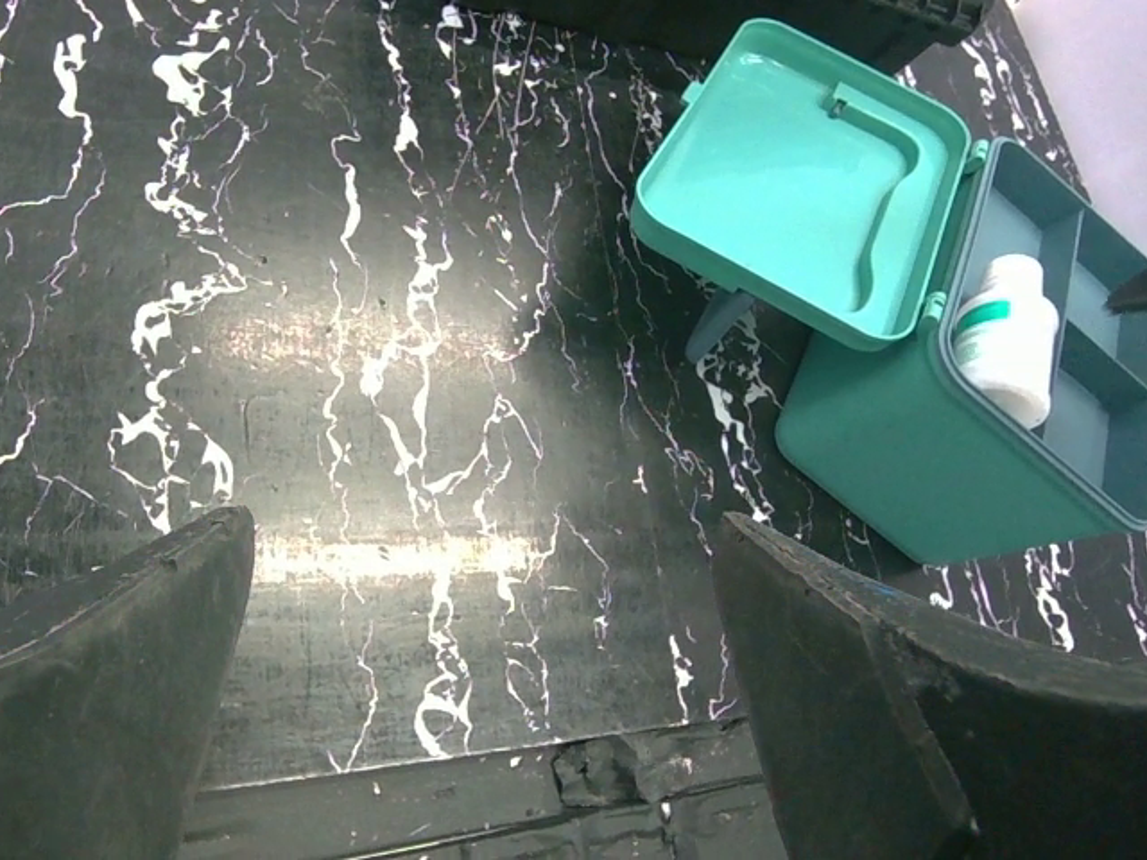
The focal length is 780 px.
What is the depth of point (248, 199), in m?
0.40
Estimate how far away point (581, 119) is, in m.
0.52
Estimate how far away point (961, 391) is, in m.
0.38
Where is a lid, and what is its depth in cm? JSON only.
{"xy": [798, 180], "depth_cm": 46.0}
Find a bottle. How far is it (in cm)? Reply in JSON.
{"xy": [1004, 335], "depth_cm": 38.4}
